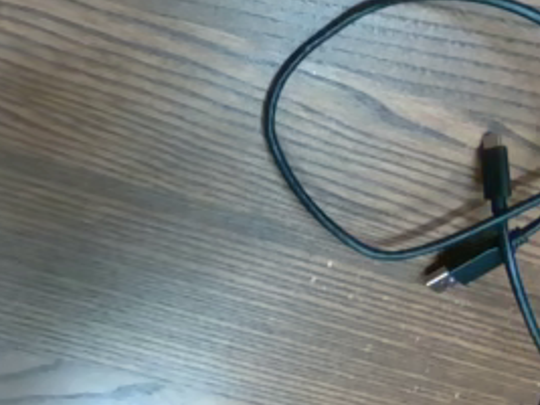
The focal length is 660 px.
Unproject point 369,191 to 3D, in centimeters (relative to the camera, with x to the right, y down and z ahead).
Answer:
(4.4, -0.5, 30.5)

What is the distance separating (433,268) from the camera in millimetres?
319

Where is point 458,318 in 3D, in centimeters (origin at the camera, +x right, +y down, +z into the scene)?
(9.1, 5.7, 32.8)

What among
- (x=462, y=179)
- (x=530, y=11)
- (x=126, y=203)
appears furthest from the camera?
(x=462, y=179)

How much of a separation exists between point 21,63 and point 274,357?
0.580 feet

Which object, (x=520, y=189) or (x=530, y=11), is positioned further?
(x=520, y=189)

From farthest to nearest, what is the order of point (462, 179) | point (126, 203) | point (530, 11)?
point (462, 179) > point (126, 203) > point (530, 11)

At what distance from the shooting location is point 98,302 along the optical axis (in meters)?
0.298

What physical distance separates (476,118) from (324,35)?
8.0cm

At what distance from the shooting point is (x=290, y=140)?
0.294 meters

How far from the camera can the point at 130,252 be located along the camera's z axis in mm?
294

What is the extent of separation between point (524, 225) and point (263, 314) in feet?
0.422

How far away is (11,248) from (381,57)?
0.603 feet

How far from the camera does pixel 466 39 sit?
0.969 feet

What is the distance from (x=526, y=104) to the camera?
307mm

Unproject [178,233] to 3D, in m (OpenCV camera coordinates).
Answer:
(-0.042, 0.014, 0.296)

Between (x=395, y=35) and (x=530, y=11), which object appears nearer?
(x=530, y=11)

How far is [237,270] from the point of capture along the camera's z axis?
0.999 ft

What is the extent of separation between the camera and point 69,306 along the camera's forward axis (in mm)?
296

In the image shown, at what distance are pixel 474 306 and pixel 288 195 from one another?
4.29 inches

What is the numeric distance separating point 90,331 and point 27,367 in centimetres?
3.5

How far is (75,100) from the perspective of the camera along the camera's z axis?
0.275 meters

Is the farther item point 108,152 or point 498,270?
point 498,270
